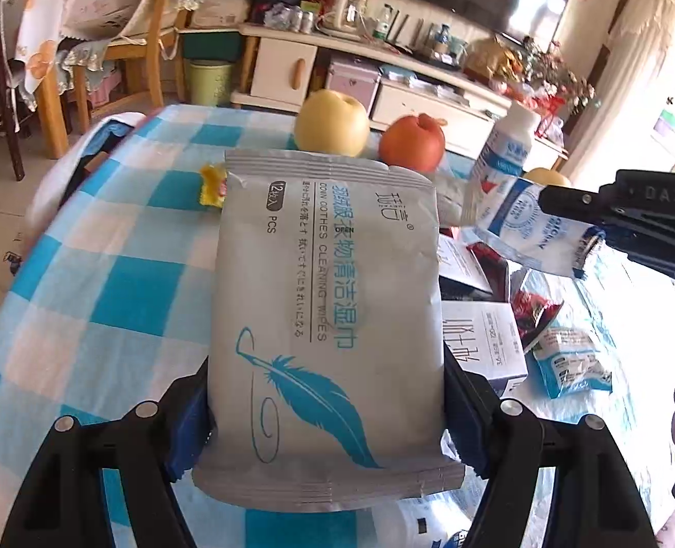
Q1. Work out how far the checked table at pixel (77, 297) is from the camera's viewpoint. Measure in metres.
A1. 0.156 metres

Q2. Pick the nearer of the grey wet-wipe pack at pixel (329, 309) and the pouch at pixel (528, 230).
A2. the grey wet-wipe pack

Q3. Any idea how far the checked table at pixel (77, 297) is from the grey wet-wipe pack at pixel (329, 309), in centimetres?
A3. 17.8 centimetres

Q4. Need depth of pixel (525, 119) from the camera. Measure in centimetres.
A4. 27.3 centimetres

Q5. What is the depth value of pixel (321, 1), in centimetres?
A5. 101.4 centimetres

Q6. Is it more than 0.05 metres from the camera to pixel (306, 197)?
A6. yep

